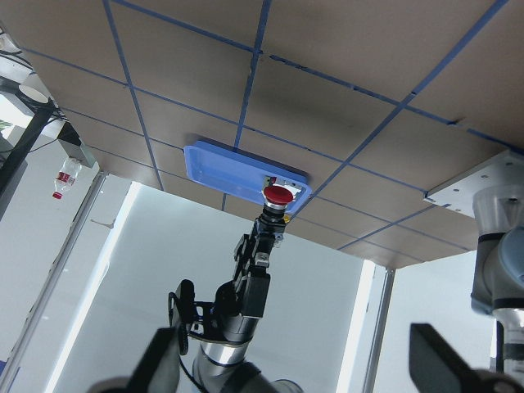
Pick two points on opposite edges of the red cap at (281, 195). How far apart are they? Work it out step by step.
Physical size: about 4.4 cm
Edge pixels: (263, 193), (293, 197)
Apparent size = sqrt((293 - 263)^2 + (197 - 193)^2) = 30 px
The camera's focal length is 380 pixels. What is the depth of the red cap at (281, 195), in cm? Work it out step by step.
Depth = focal length * physical size / apparent size = 380 * 4.4 / 30 = 55.7 cm
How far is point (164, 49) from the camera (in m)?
0.636
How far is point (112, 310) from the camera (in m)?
2.441
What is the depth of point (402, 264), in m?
1.422
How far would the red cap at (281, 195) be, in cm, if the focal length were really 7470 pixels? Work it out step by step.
Depth = focal length * physical size / apparent size = 7470 * 4.4 / 30 = 1095.6 cm
